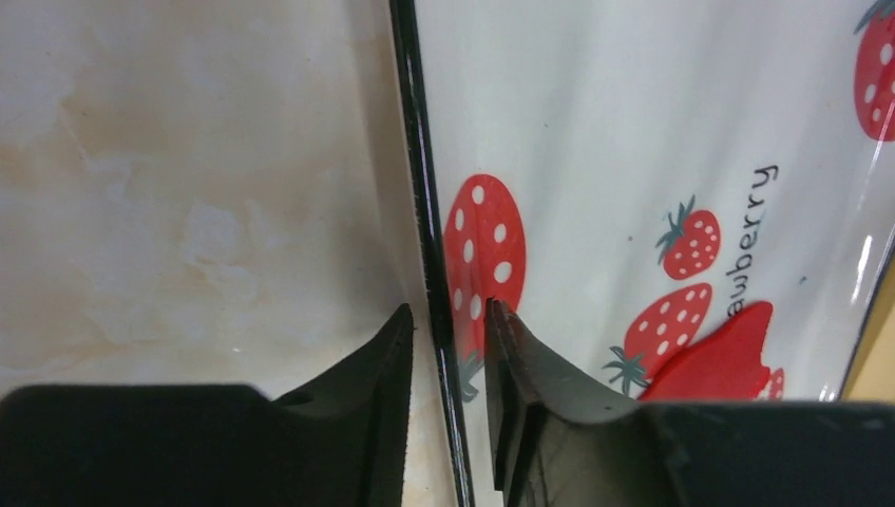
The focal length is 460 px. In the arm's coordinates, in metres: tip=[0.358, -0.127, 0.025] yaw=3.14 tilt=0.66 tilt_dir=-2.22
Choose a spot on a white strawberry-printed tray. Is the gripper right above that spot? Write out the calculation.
White strawberry-printed tray: pixel (663, 134)
Where the gripper would land: (450, 307)
Offset right in the image: about 0.085 m
Offset up in the image: about 0.053 m
Image right, in the arm's axes = (cos(yaw), sin(yaw)) = (cos(3.14), sin(3.14)) = (-1.000, 0.002)
Image up, in the arm's axes = (-sin(yaw), cos(yaw)) = (-0.002, -1.000)
Move = offset right * image right + offset up * image up = 0.085 * (-1.000, 0.002) + 0.053 * (-0.002, -1.000) = (-0.085, -0.053) m
New position = tip + move = (0.358, -0.127) + (-0.085, -0.053) = (0.273, -0.180) m
Distance to move = sqrt((-0.085)^2 + (-0.053)^2) = 0.100 m
Lined up (within 0.02 m)? 0.100 >= 0.02, so no
